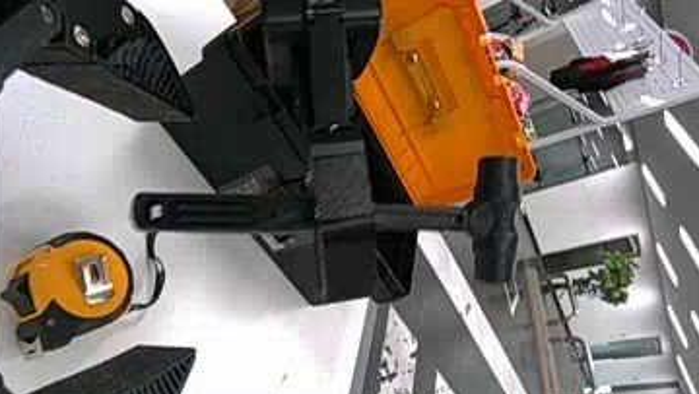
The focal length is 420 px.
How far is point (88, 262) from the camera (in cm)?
30.3
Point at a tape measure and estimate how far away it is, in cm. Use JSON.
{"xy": [70, 280], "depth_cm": 29.3}
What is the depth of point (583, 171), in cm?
901.3
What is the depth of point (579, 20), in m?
1.374
